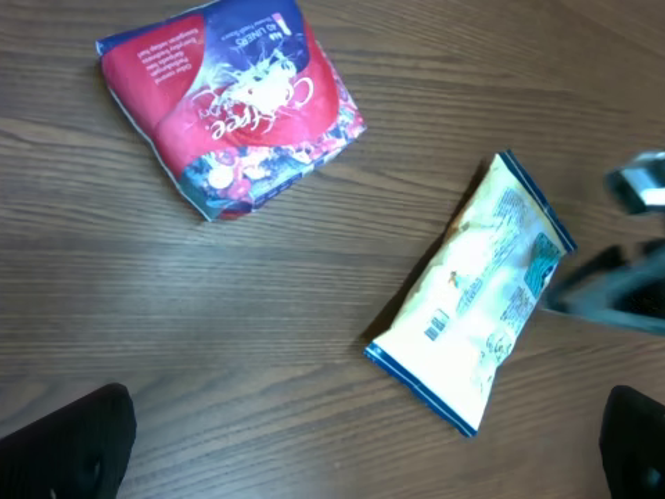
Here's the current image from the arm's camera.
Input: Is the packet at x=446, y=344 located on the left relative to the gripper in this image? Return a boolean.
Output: false
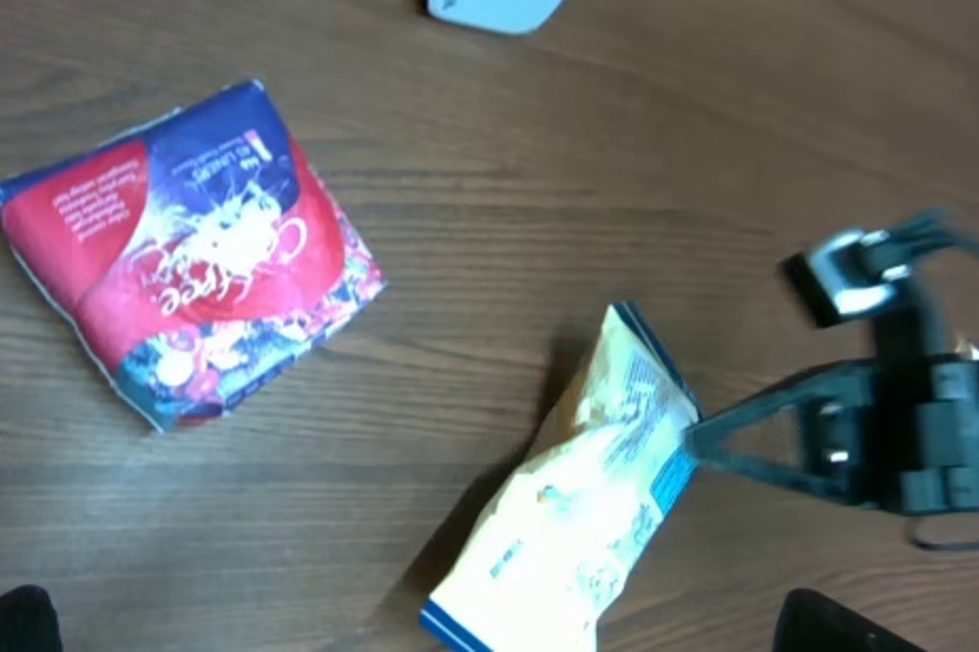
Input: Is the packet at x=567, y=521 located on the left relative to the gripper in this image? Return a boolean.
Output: false
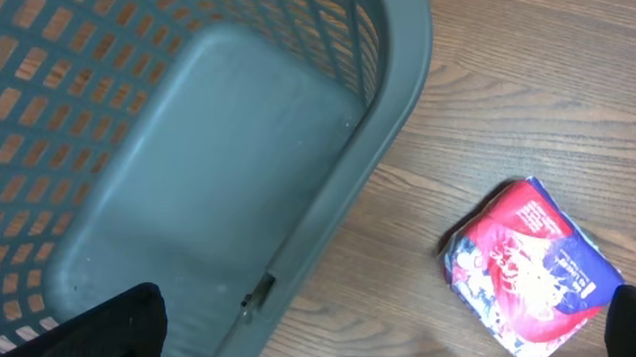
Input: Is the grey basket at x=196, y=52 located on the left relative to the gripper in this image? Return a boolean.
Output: true
